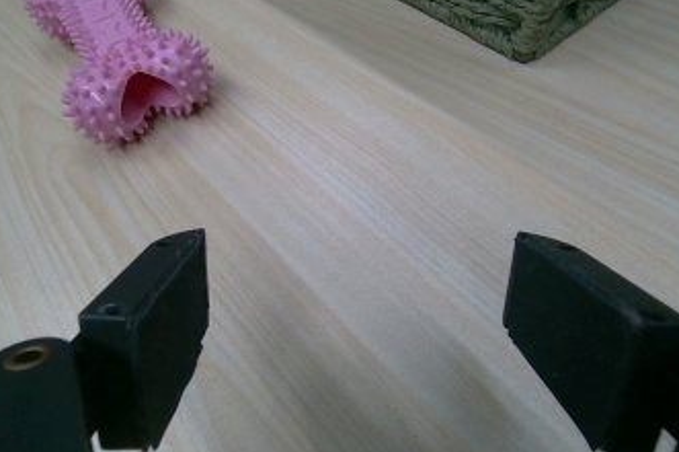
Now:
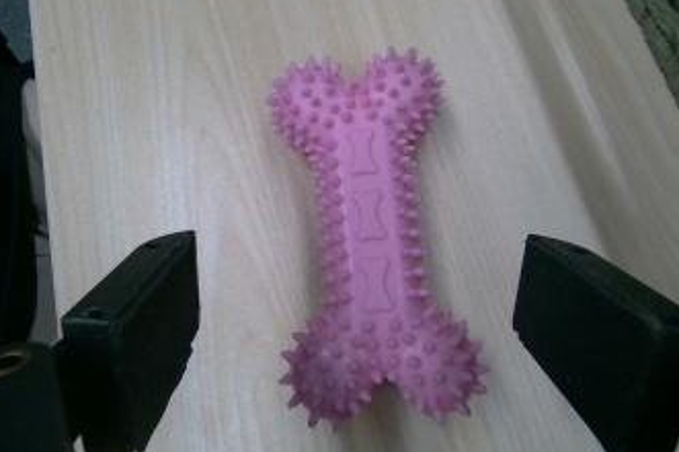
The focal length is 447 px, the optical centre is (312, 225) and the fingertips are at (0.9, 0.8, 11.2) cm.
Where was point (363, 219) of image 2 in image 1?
[95, 13]
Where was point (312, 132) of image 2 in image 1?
out of view
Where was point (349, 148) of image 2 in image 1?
out of view
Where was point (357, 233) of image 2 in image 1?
[93, 19]
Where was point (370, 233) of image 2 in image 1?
[101, 16]
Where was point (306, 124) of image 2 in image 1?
out of view
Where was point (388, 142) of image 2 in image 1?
out of view
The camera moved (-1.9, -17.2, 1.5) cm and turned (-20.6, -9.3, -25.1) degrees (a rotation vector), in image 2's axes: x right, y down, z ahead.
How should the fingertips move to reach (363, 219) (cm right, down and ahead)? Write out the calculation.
In image 1: (95, 13)
Lens distortion: small
Corrected for the turn = (95, 13) rotated by (20.6, 9.3, 25.1) degrees = (300, -299)
Disparity in y = -299 - 219 = -518 px
Pixels from centre = -299 - 225 = -524 px
Depth = (focal length * move down - pixels from centre * move ahead) / disparity = (447 * (-17.2) - (-524) * 1.5) / (-518) = (-7688.4 - (-786)) / (-518) = -6902.4 / (-518) = 13.3 cm
Right of the camera = (x - centre x) * depth / focal length = (363 - 312) * 13.3 / 447 = 1.5 cm
Down from the camera = (y - centre y) * depth / focal length = (219 - 225) * 13.3 / 447 = -0.2 cm
Offset = (right, down, depth) - fingertips = (1.5, -0.2, 13.3) - (0.9, 0.8, 11.2) = (0.6, -1.0, 2.1) cm
Would the fingertips close on that exact spot? no
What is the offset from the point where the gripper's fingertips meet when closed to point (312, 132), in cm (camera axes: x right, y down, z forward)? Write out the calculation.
In image 1: out of view, so can't triangulate
Estimated depth ≈ 14.3 cm
Right of the camera = (x - centre x) * depth / focal length = (312 - 312) * 14.3 / 447 = 0.0 cm
Down from the camera = (y - centre y) * depth / focal length = (132 - 225) * 14.3 / 447 = -3.0 cm
Offset = (right, down, depth) - fingertips = (0.0, -3.0, 14.3) - (0.9, 0.8, 11.2) = (-0.9, -3.8, 3.1) cm
Would the fingertips close on that exact spot? no
